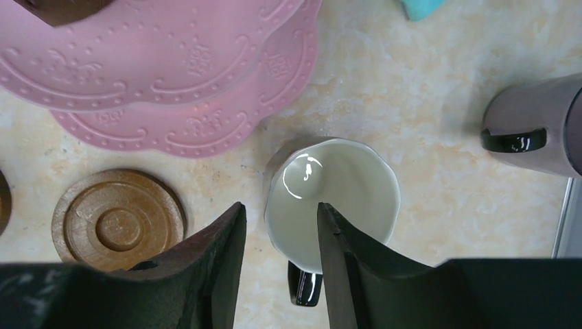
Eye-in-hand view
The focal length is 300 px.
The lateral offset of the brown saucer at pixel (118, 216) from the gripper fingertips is 14.9 cm to the left.
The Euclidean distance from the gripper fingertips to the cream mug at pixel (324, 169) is 13.5 cm.
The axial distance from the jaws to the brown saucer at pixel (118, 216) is 5.5 cm.
